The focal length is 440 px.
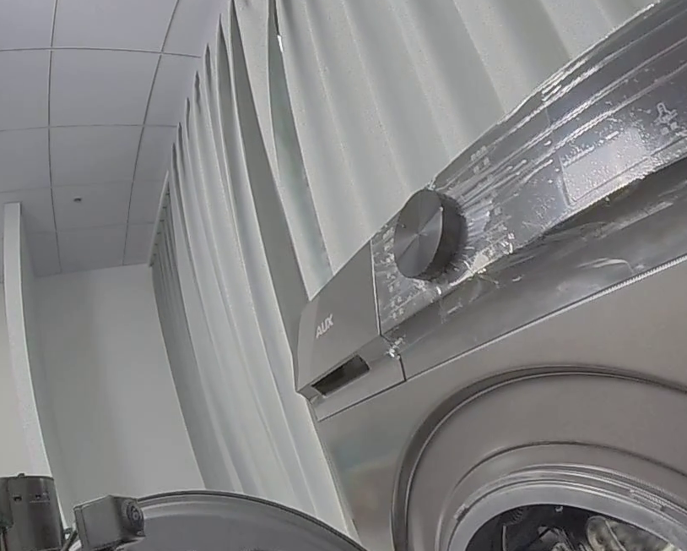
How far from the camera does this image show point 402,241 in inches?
11.95

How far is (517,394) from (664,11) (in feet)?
0.74

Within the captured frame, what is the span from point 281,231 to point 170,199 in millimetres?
1916

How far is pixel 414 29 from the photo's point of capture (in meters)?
1.10

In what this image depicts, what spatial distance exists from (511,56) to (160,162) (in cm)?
304.8

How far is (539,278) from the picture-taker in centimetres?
21.8

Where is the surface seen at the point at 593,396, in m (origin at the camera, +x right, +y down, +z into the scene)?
(0.130, 0.062, 0.199)

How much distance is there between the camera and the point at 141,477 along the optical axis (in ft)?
11.28

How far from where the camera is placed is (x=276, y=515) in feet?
1.25

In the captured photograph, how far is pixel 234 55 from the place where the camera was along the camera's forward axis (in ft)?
6.68

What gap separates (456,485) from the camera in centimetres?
31.0

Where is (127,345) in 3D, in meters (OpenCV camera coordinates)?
(-1.931, 0.527, 3.921)

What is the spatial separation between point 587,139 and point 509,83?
0.81m

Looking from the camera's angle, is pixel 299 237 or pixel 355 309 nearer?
pixel 355 309

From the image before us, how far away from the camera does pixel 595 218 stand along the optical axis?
0.18 metres

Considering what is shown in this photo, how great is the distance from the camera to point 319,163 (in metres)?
1.49

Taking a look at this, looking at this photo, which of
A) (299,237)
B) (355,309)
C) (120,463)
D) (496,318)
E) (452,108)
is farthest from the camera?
(120,463)

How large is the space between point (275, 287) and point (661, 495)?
1.62m

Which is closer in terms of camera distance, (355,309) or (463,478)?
(463,478)

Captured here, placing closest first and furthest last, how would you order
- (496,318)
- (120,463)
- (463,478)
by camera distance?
(496,318)
(463,478)
(120,463)

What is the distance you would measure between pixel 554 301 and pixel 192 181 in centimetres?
271.2

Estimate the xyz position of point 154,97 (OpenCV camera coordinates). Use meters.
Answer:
(-1.226, -1.123, 2.838)

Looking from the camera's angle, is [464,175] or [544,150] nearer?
[544,150]
